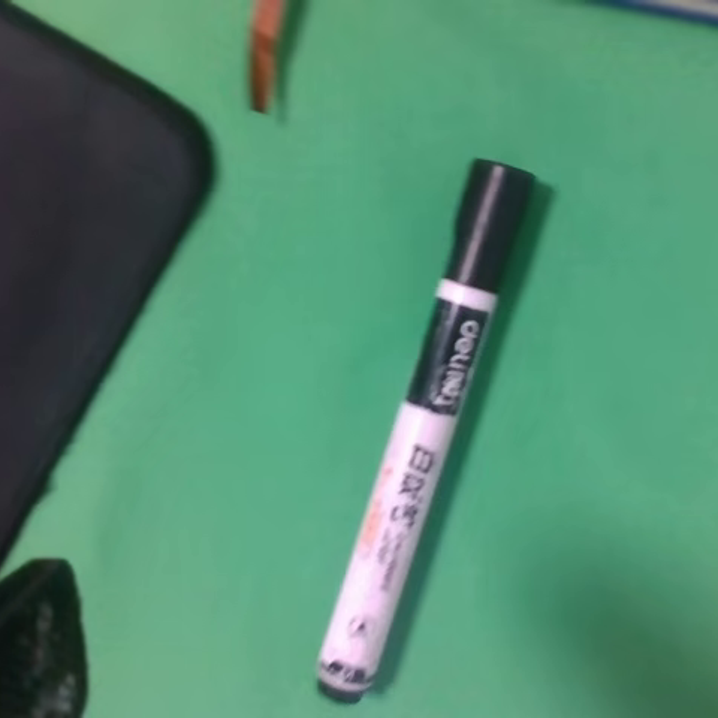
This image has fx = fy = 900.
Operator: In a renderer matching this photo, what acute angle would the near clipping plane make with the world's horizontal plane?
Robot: 9°.
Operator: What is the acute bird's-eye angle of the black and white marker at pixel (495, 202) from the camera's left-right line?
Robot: 73°.
